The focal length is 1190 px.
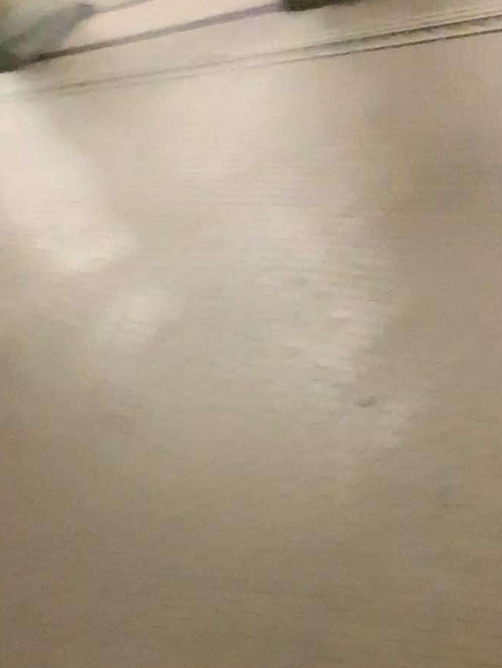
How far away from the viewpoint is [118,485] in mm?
2815

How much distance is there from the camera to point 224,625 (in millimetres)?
2113

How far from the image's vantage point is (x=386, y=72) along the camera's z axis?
4536 millimetres

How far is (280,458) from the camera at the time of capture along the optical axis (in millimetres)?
2519

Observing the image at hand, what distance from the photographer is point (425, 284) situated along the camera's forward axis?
284cm

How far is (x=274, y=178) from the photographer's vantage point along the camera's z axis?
417 centimetres

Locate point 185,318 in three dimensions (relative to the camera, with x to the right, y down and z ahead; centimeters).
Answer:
(-19, -4, 353)

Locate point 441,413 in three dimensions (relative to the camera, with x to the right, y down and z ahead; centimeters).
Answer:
(38, 16, 232)

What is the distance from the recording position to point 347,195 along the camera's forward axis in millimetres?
3637

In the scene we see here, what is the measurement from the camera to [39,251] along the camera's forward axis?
503cm

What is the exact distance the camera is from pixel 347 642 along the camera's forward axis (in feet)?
6.23
